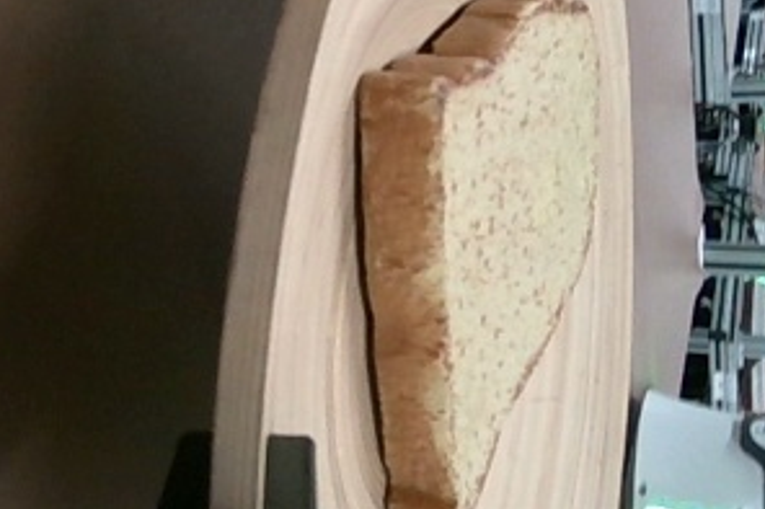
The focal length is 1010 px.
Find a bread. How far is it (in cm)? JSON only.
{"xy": [474, 127], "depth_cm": 21.4}
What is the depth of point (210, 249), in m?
0.269
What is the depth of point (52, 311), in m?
0.214
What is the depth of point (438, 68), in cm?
21.0
